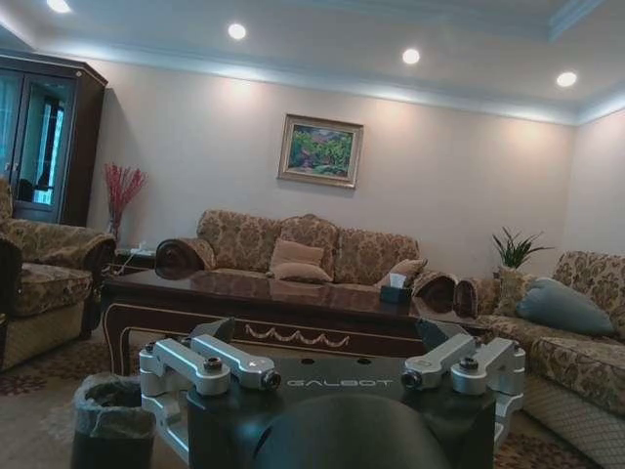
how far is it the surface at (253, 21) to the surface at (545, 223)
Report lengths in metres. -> Looks like 3.428 metres.
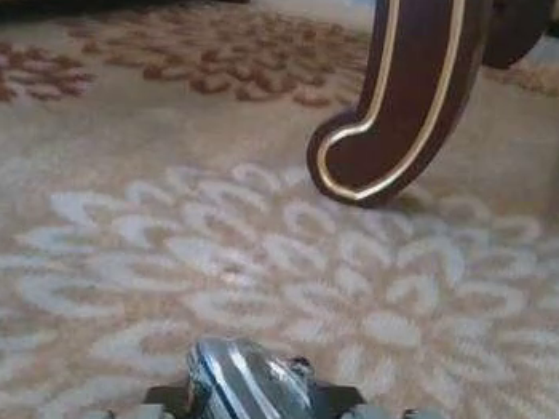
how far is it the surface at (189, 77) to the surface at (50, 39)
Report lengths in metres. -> Looks like 0.202 metres.
